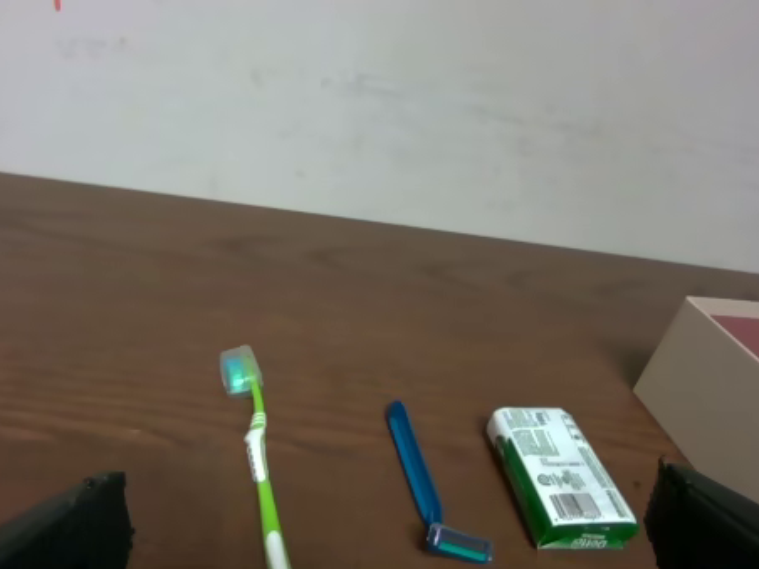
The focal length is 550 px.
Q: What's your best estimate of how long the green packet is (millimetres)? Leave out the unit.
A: 87
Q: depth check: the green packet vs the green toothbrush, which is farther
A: green toothbrush
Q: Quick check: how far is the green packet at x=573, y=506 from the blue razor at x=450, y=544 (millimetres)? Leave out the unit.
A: 70
